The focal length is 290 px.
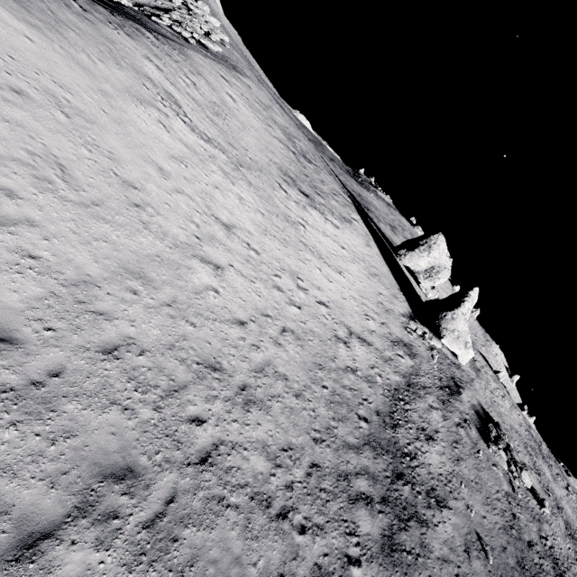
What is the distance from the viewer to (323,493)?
1080 centimetres

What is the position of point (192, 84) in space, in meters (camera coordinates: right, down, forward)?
(-6.47, -13.76, 19.44)

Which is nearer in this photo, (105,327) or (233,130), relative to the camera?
(105,327)

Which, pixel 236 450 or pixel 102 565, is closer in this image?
pixel 102 565

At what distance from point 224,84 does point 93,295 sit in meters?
23.6

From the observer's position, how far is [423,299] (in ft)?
122

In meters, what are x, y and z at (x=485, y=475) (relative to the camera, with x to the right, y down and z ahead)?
(13.37, 12.70, 19.58)

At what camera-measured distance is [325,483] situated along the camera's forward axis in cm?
1116

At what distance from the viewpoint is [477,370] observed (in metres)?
33.7

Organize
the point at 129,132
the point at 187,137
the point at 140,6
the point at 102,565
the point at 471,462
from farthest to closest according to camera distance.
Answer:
the point at 140,6 > the point at 471,462 > the point at 187,137 > the point at 129,132 > the point at 102,565

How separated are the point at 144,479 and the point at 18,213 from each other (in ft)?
25.2

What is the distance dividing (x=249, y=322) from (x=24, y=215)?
823 centimetres

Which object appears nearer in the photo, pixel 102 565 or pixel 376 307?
pixel 102 565

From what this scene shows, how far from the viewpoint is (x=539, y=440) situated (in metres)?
37.0

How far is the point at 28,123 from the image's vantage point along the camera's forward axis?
9.09 meters

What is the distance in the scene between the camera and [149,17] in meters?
24.0

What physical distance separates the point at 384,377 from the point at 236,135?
19.9m

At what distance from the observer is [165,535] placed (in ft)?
21.9

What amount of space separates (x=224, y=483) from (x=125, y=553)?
2.85m

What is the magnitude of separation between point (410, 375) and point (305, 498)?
1412 centimetres

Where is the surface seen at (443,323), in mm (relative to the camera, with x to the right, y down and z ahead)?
(15157, 3403, 28281)

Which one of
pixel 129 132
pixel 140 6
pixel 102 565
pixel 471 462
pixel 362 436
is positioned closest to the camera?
pixel 102 565

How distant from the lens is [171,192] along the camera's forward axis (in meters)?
13.1
